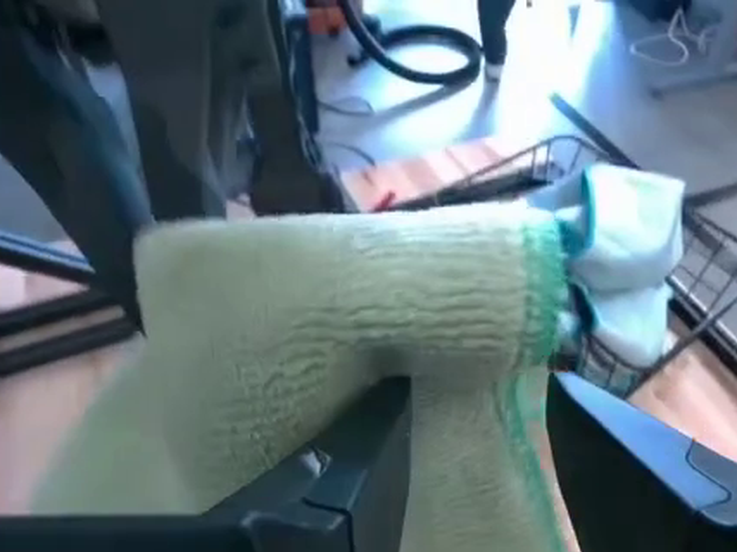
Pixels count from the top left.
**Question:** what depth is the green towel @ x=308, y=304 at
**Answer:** 106mm

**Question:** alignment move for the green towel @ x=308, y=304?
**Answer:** Left: 36mm, up: 19mm

